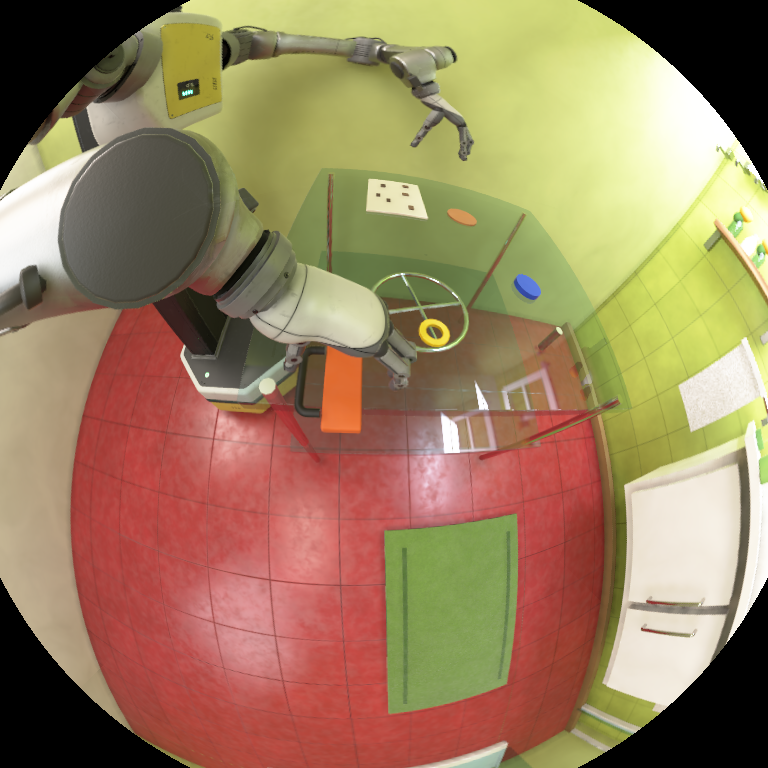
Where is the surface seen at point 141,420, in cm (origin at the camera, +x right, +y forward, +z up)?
(-128.6, 93.8, -19.4)

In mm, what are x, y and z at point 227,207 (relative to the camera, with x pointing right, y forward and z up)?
(-55, 64, 62)

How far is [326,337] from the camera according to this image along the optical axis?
0.18 m

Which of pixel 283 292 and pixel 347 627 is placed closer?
pixel 283 292

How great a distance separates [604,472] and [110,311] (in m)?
3.52

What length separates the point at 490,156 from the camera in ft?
2.19

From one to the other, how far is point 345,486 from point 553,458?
113.4 centimetres

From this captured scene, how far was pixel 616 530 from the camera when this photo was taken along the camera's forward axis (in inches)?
41.15

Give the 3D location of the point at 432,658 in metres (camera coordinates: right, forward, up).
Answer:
(0.220, 0.684, -1.247)

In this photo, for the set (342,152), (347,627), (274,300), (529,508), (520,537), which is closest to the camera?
(274,300)

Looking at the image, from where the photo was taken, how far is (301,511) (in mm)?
943

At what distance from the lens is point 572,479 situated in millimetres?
1168

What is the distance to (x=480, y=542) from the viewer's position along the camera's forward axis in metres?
0.96

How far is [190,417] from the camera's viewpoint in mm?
1009

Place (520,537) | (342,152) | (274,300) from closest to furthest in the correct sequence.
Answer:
(274,300) < (342,152) < (520,537)

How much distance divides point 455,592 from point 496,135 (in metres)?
1.86

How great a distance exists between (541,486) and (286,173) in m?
1.89

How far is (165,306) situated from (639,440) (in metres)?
2.42

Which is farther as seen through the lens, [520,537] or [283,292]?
[520,537]

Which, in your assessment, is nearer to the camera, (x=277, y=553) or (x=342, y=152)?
(x=342, y=152)

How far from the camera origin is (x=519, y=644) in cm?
73.0

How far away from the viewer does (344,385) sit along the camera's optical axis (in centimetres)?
33.2

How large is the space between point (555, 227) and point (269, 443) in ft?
5.60
